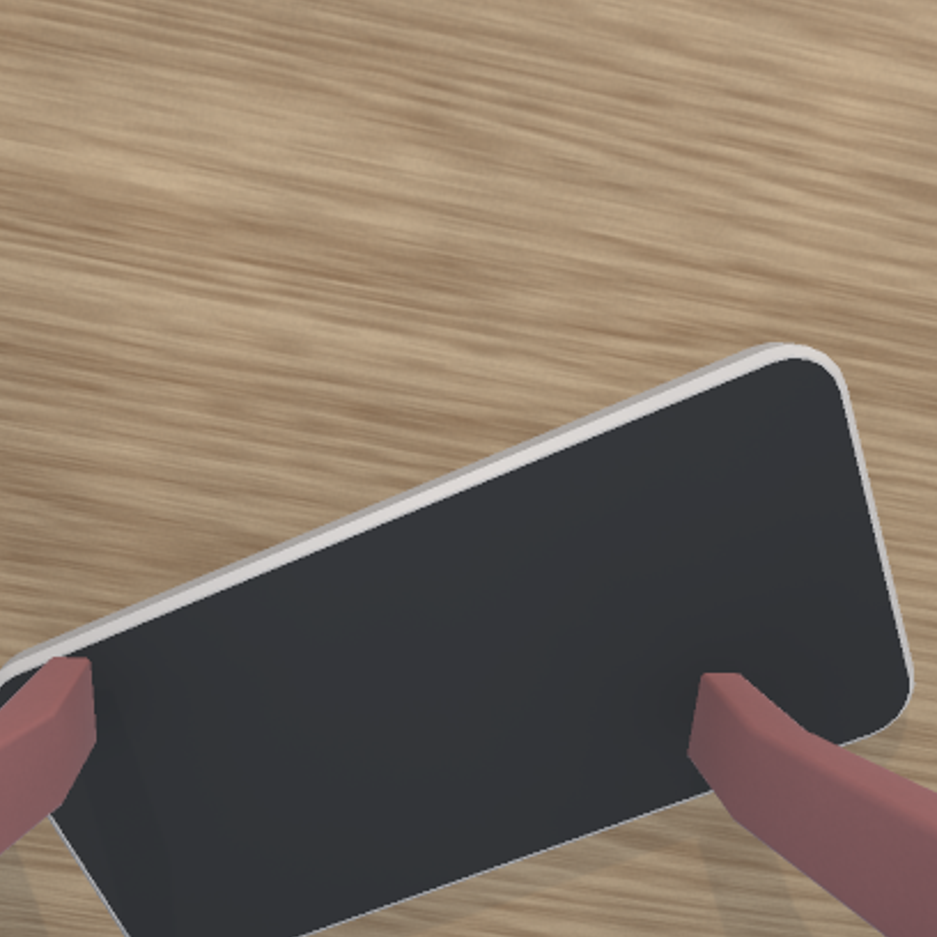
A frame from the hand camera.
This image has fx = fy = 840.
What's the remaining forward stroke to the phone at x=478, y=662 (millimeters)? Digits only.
5
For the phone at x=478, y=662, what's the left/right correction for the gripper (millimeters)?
right 15
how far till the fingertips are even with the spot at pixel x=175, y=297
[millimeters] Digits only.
13
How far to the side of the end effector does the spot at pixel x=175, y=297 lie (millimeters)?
left 37
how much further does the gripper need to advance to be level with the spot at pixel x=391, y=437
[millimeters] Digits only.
13
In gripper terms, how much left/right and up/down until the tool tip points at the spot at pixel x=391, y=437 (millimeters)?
left 1; up 45
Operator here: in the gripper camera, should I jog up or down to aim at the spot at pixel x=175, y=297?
up
